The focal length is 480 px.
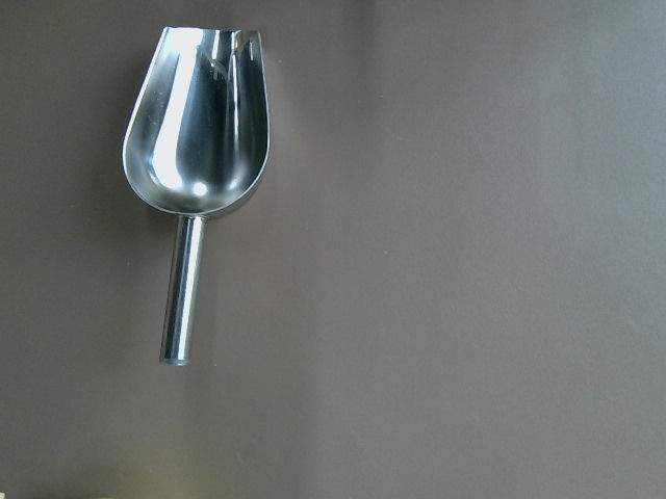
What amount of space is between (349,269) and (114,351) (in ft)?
0.61

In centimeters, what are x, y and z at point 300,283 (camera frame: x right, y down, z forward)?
(-2.5, 2.6, 35.5)

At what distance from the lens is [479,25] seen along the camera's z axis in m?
0.35

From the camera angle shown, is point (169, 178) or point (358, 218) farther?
point (358, 218)

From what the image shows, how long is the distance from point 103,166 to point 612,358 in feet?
1.31

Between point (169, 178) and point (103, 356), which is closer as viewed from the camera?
point (169, 178)

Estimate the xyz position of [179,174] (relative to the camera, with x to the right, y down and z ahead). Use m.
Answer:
(-0.107, -0.051, 0.334)

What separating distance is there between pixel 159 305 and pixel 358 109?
0.680 feet

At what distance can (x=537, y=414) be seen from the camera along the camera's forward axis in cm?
34.2

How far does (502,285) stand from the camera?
346 millimetres

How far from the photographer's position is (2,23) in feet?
1.22

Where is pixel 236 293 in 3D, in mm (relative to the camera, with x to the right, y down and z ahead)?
(-72, 34, 357)

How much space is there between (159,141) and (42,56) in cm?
13.2

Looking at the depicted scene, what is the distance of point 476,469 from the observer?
1.127ft

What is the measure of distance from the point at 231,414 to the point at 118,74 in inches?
10.63

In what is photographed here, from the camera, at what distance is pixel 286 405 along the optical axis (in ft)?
1.16

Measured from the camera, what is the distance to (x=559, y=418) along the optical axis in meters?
0.34

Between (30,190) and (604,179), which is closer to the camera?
(604,179)

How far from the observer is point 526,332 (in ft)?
1.13

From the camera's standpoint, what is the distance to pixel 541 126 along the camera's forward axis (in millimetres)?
347

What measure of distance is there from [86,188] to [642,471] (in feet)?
1.49
